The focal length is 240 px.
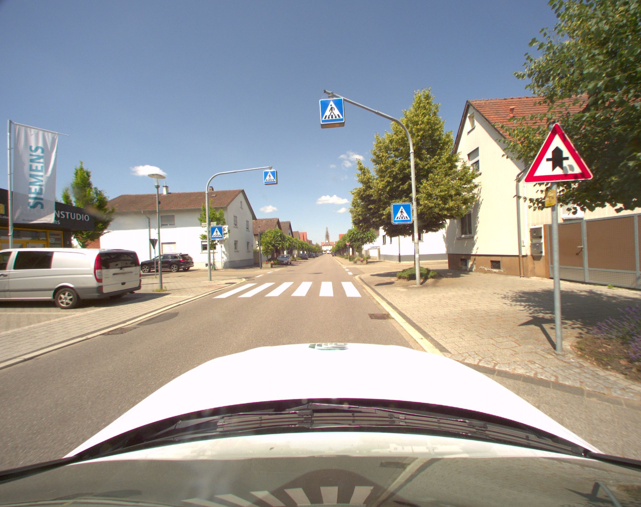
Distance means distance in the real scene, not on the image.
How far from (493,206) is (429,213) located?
2.81m

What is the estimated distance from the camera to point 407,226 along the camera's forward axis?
11.9 meters

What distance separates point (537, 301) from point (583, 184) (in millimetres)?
3601

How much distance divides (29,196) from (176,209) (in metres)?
15.6

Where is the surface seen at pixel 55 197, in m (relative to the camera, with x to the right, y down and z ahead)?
(-11.73, -2.35, 10.44)

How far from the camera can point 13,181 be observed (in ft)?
31.5

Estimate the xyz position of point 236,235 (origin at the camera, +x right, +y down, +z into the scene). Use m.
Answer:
(-10.42, -1.90, 28.10)

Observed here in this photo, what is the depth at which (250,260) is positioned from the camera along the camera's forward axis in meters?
32.7

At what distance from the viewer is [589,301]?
213 inches

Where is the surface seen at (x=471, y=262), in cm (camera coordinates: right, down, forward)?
(761, 53, 1242)

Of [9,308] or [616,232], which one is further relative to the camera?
[9,308]

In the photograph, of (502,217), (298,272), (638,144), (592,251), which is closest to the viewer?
(638,144)

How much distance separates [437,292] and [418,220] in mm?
3493

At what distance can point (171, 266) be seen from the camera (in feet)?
74.8

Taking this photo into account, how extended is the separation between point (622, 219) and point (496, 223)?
4.45 meters

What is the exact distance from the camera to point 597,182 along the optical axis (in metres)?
3.31

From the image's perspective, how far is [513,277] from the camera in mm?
9224

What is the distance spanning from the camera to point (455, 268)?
14.0 m

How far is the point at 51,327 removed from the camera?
5.56 m

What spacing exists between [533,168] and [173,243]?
30.1 metres

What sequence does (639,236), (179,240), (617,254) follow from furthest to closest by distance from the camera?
(179,240), (617,254), (639,236)

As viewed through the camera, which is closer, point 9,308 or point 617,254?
point 617,254

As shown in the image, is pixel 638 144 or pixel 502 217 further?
pixel 502 217
